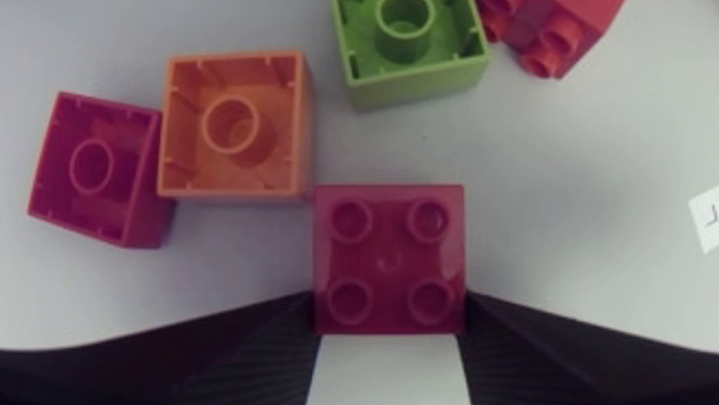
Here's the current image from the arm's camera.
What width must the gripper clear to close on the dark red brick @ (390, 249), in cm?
Just about 3.0 cm.
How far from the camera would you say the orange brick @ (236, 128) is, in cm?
Looks like 11.1 cm.
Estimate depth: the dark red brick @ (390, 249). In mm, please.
99 mm.
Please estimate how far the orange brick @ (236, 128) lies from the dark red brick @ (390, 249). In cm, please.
Around 4.5 cm, point to point.
